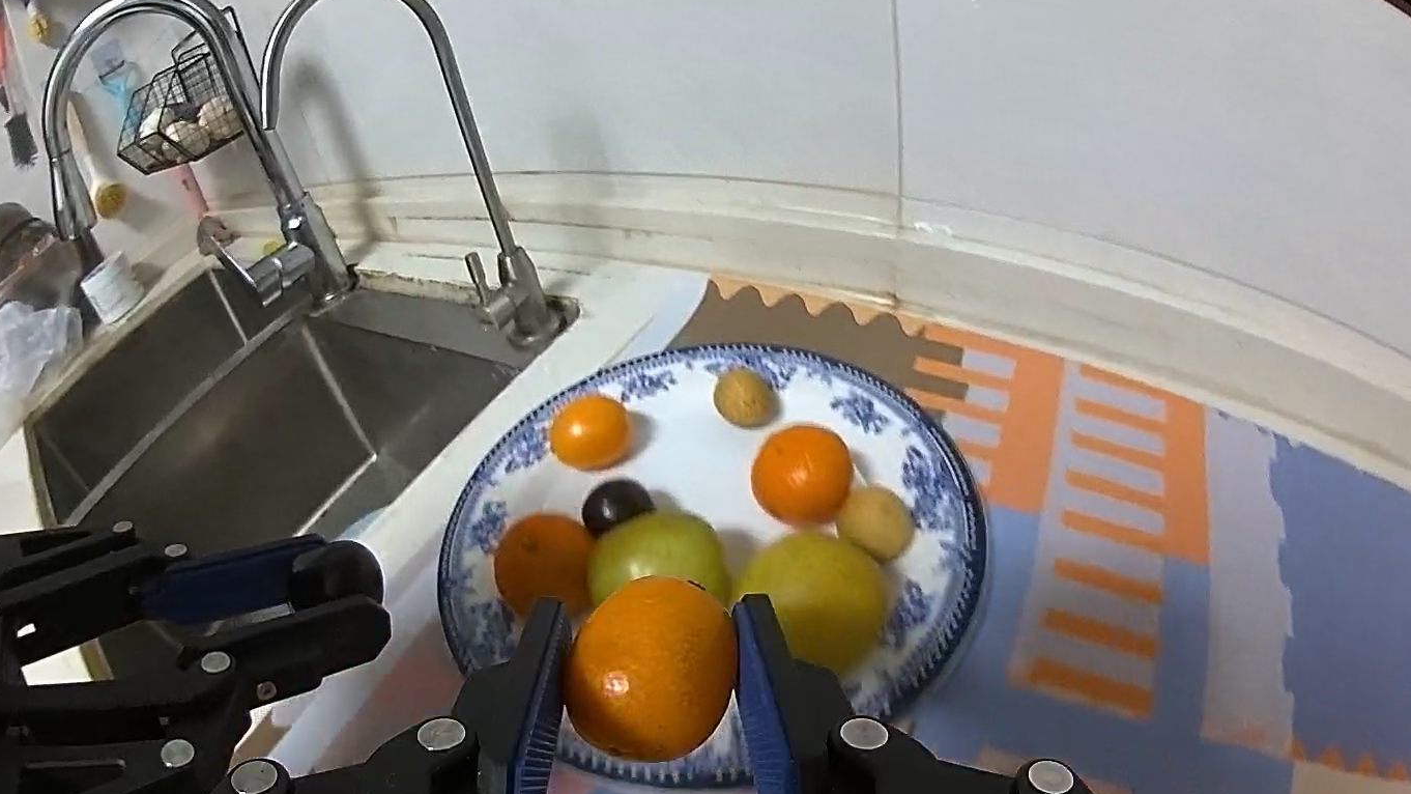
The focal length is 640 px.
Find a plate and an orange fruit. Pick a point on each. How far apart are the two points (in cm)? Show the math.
Plate: at (694, 460), depth ≈ 28.2 cm
Orange fruit: at (649, 676), depth ≈ 10.1 cm
Difference across the image ≈ 3.7 cm
Depth difference = 28.2 - 10.1 = 18.1 cm
Total distance = √(difference across the image² + depth difference²) = √(3.7² + 18.1²) = 18.5 cm
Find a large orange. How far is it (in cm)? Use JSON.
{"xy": [539, 559], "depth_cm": 22.1}
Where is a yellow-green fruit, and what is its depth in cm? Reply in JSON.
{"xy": [827, 591], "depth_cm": 17.7}
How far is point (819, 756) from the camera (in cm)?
7.5
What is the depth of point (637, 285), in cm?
40.9
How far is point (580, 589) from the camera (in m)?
0.223
